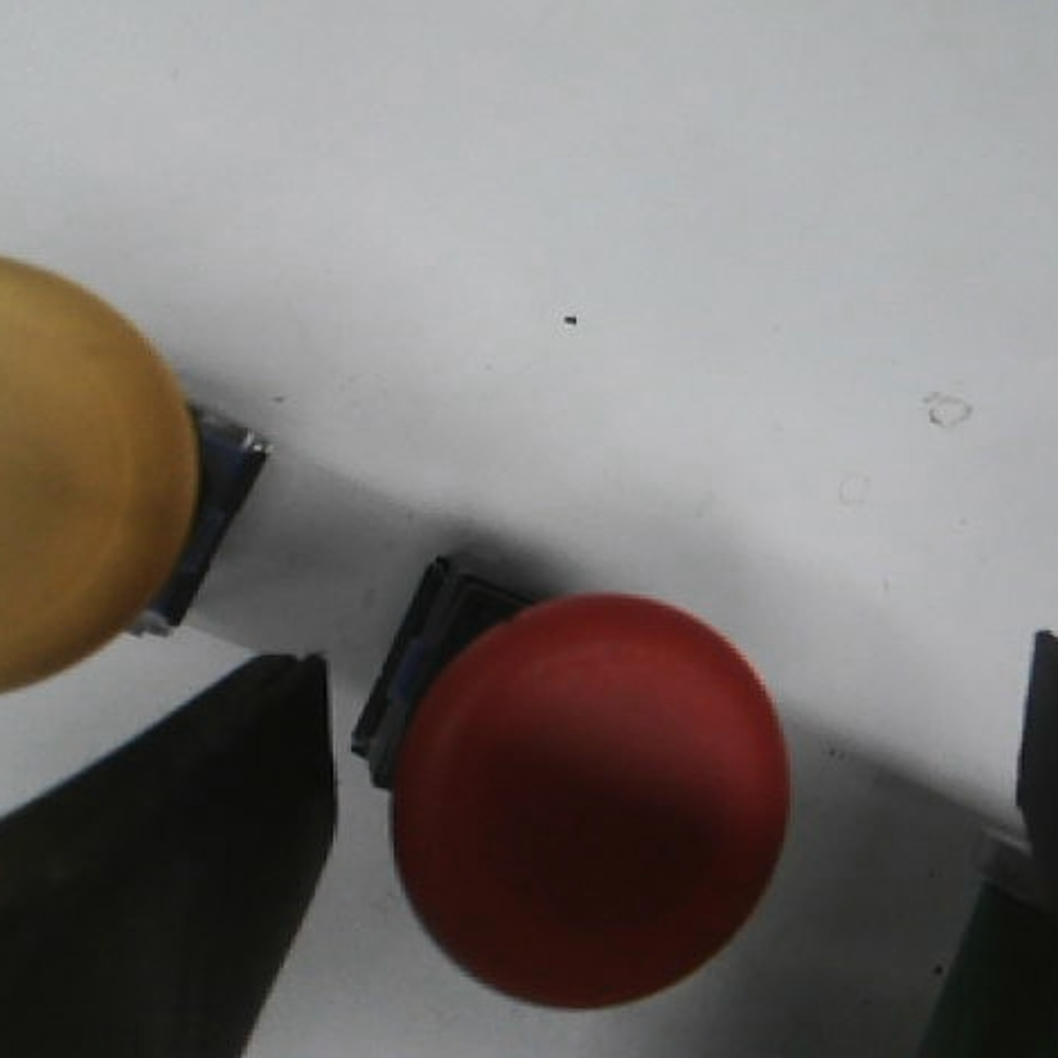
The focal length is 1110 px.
Prompt: Someone wants to drag the yellow button seen at x=77, y=460 to the red button seen at x=593, y=782. Do they drag it right or left in the picture?
[a] left
[b] right
Response: b

Prompt: Is the red button seen at x=593, y=782 too big across to fit between gripper fingers set to 16 mm?
[a] No
[b] Yes
Response: b

Prompt: To place the yellow button seen at x=77, y=460 at the red button seen at x=593, y=782, would a person move it down or up in the picture?
[a] up
[b] down
Response: b

